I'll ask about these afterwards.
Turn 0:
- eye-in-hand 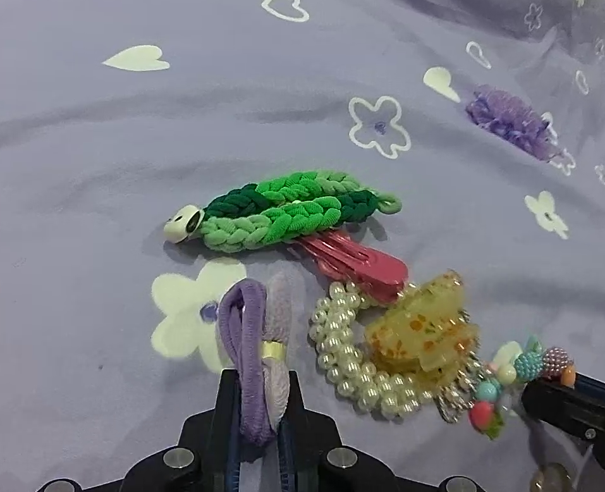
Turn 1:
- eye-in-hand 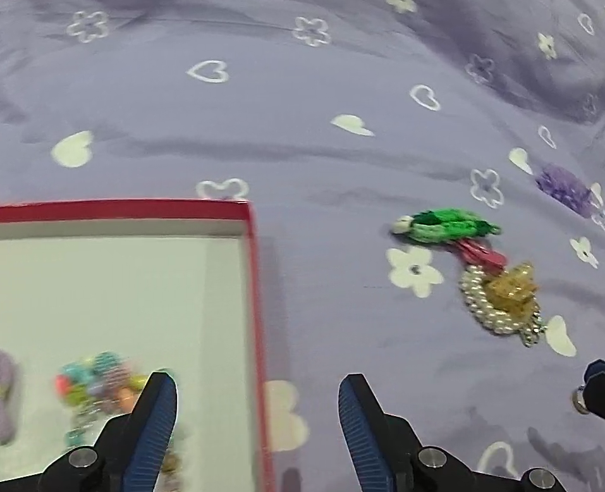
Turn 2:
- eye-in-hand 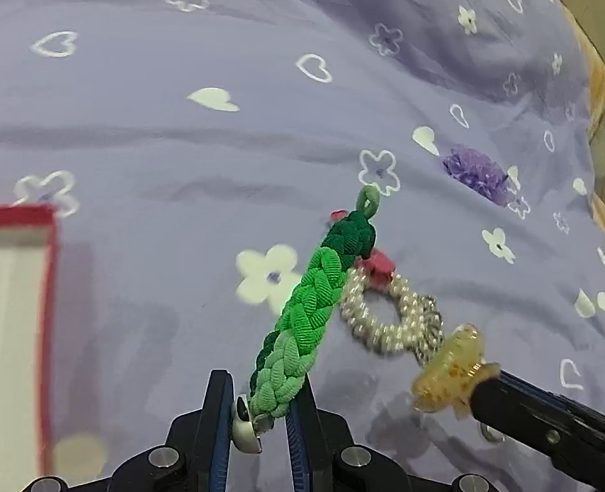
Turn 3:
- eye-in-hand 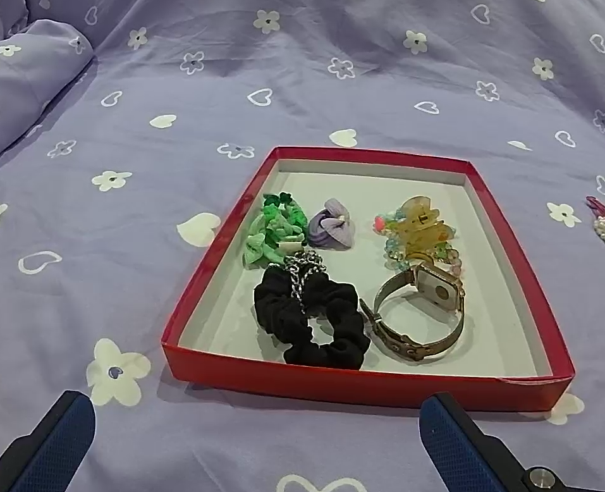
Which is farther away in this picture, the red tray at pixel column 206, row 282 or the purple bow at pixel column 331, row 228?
the purple bow
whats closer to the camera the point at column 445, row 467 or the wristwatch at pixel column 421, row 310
the point at column 445, row 467
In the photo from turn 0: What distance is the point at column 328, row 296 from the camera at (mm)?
151 millimetres
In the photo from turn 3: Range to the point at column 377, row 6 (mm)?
544 millimetres
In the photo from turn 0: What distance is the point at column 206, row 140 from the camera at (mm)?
174 millimetres
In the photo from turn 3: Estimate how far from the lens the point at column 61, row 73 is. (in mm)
541 millimetres
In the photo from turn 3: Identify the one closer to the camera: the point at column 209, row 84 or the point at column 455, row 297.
the point at column 455, row 297
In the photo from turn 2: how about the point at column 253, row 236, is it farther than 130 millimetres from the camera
yep
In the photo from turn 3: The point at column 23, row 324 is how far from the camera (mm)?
213 millimetres
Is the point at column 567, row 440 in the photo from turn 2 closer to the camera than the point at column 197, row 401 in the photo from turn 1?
yep
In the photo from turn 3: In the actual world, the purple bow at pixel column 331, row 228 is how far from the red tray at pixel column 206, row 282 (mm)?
107 millimetres
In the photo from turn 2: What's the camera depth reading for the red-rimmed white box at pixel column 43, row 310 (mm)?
131 millimetres
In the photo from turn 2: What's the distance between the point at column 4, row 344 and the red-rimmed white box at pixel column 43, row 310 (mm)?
36 millimetres
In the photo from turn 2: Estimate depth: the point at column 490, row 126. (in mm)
534 millimetres
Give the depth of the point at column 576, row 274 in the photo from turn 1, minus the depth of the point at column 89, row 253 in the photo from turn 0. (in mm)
179 millimetres
